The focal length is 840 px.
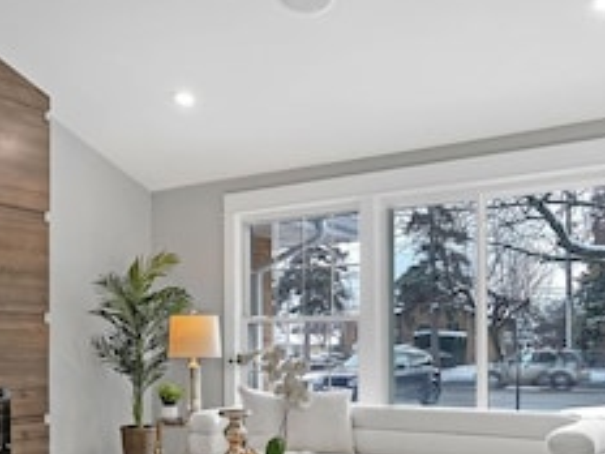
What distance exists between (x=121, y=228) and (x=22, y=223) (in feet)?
3.80

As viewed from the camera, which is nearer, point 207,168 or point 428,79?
point 428,79

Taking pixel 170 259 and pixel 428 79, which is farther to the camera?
pixel 170 259

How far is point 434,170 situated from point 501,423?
1.77 m

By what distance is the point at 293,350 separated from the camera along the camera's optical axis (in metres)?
6.14

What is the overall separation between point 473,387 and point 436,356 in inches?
12.7

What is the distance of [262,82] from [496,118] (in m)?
1.42

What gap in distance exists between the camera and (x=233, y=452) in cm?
344

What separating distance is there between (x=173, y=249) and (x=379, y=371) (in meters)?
2.00

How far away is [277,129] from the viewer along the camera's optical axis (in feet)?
18.9

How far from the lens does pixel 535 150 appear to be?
530 cm

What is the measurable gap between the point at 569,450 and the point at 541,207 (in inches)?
77.6

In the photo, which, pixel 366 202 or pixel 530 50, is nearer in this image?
pixel 530 50

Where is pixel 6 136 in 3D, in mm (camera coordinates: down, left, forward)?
(-576, 1922, 5361)

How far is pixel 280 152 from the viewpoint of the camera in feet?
19.8

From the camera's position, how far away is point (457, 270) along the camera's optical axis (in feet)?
18.5

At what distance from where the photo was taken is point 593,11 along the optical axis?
4.33 meters

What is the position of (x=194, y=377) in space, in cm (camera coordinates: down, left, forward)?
(103, 75, 562)

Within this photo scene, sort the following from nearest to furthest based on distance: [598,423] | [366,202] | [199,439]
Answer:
[598,423] < [199,439] < [366,202]

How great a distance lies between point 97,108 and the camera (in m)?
5.80

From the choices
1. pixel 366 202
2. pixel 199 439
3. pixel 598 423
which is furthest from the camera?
pixel 366 202

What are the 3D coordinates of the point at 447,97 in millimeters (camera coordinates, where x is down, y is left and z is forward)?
(-722, -817, 5162)

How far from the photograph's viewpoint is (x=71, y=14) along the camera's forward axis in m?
4.87
